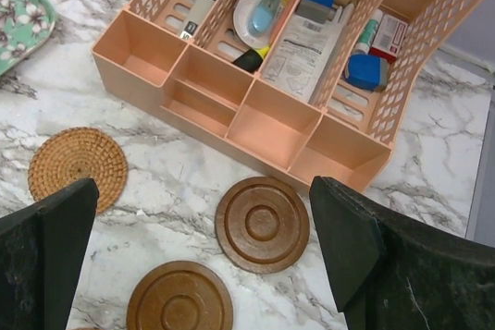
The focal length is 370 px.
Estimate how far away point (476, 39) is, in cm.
53.5
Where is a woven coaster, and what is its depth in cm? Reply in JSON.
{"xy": [80, 152], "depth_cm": 41.7}
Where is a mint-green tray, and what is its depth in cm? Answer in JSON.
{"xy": [13, 18], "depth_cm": 46.4}
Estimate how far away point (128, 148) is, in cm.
43.2
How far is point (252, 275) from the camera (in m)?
0.404
